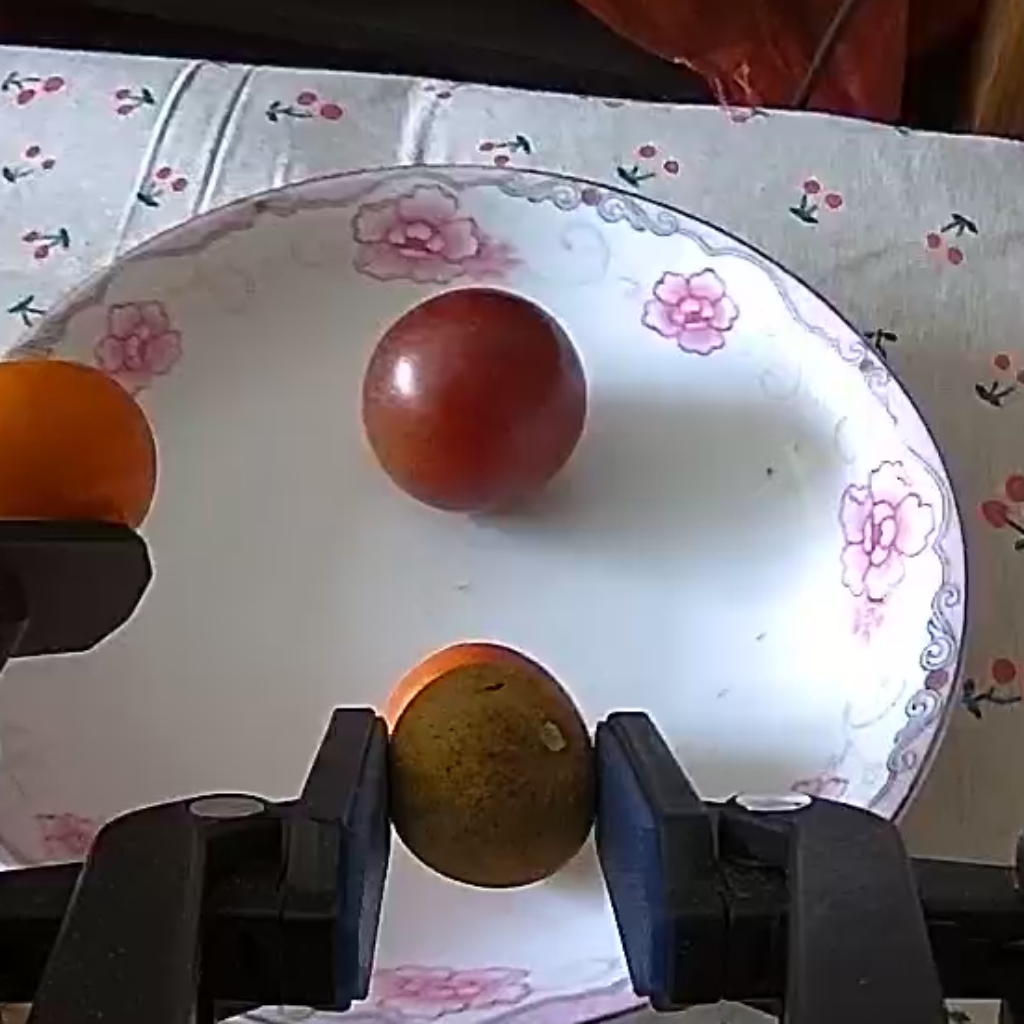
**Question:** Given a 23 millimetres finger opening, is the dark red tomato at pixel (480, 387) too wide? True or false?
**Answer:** true

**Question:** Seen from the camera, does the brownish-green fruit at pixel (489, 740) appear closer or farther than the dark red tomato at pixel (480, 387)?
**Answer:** closer

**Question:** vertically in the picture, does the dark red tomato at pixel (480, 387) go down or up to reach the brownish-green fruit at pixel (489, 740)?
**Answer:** down

